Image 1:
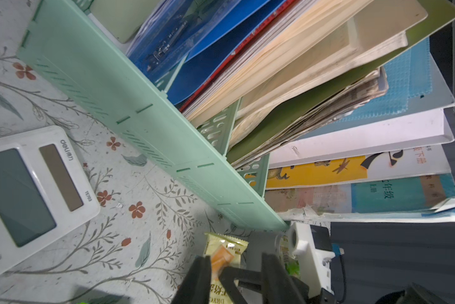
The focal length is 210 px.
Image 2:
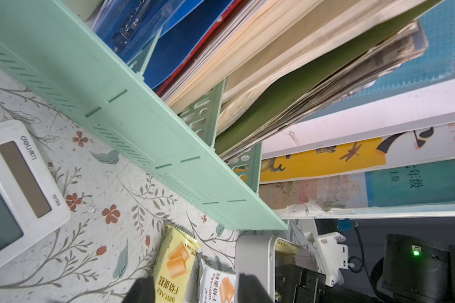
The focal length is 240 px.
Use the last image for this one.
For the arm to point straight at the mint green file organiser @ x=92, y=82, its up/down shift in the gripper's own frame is 0.06 metres up.
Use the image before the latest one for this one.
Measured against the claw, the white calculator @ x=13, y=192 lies left.
